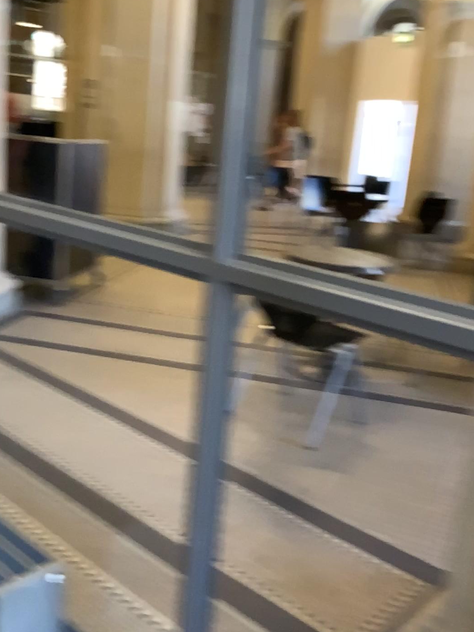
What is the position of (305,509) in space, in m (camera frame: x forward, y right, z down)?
(2.86, 0.26, 0.74)

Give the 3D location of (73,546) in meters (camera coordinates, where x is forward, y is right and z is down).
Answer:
(2.52, -0.55, 0.78)

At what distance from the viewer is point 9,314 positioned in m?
4.89

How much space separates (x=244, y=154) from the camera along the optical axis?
1.35m

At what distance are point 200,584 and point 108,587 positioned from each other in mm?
826

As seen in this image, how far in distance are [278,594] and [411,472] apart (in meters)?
1.08

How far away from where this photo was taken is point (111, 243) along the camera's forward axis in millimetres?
1664

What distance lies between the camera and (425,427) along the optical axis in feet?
12.1

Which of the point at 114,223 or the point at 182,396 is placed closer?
the point at 114,223

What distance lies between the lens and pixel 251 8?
1.31 meters

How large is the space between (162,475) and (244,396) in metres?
1.00

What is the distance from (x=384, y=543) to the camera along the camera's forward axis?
2.67 metres

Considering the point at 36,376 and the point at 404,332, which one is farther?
the point at 36,376

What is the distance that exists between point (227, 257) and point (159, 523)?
5.06 ft

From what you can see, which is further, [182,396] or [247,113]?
[182,396]

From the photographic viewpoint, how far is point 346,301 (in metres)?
1.24

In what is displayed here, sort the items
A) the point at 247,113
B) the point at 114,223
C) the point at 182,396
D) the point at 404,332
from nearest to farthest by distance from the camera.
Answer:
the point at 404,332
the point at 247,113
the point at 114,223
the point at 182,396

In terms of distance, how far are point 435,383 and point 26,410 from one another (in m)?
2.31

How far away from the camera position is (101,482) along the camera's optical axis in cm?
293

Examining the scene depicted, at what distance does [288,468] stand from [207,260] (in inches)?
75.5

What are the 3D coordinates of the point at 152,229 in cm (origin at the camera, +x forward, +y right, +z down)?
(164, -19, -19)

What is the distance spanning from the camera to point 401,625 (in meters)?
2.23

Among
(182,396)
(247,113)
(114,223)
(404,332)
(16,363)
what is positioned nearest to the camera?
(404,332)
